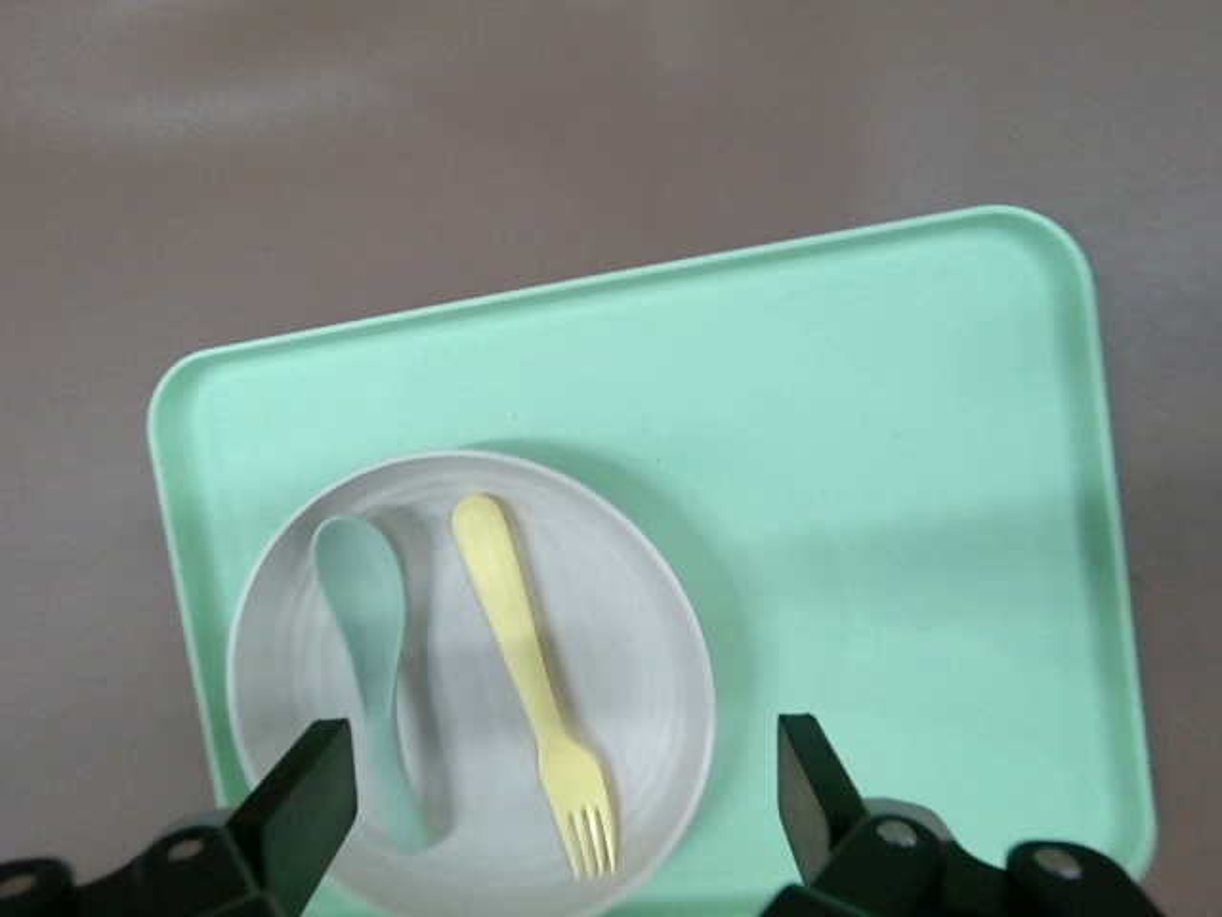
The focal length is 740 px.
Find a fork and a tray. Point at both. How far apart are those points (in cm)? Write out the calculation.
Fork: at (526, 660), depth ≈ 29.9 cm
Tray: at (860, 478), depth ≈ 28.6 cm
Gap in the image plane ≈ 15.0 cm
Depth gap = 29.9 − 28.6 = 1.3 cm
Total distance = √(gap in the image plane² + depth gap²) = √(15.0² + 1.3²) = 15.1 cm
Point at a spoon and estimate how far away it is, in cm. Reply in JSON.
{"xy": [373, 652], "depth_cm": 29.6}
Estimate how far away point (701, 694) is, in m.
0.281
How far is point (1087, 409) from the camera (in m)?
0.269
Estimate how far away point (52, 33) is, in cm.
32.3
